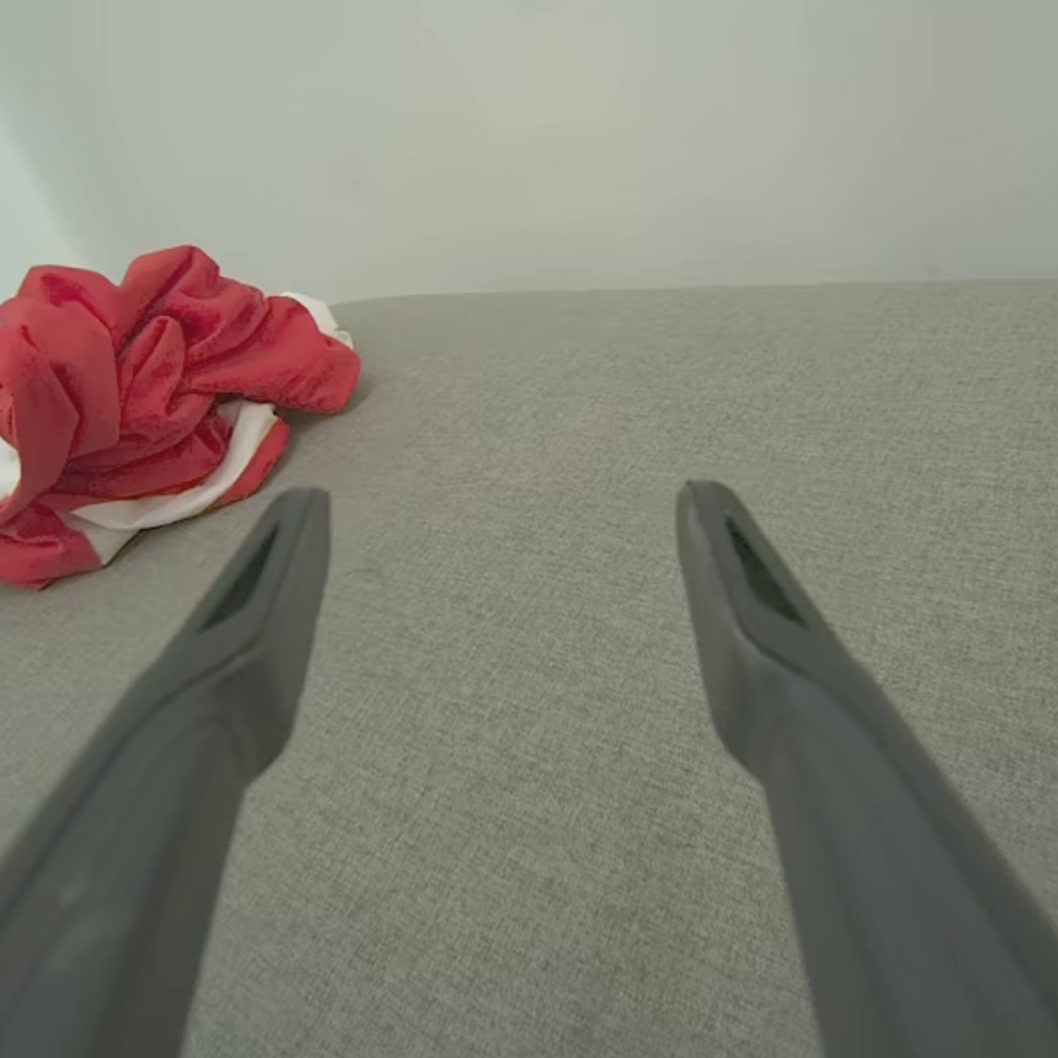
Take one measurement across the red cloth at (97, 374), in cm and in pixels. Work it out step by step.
True size ≈ 10.9 cm
Edge pixels: (30, 271), (173, 491)
Size in the image = √((173 - 30)² + (491 - 271)²) = 262 px
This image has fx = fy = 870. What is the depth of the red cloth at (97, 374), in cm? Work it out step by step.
Depth = focal length × true size / size in the image = 870 × 10.9 / 262 = 36.2 cm
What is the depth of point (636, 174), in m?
0.633
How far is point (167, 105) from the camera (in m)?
0.867
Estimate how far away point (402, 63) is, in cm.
68.8
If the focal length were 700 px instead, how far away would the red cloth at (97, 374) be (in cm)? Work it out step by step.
Depth = focal length × true size / size in the image = 700 × 10.9 / 262 = 29.1 cm
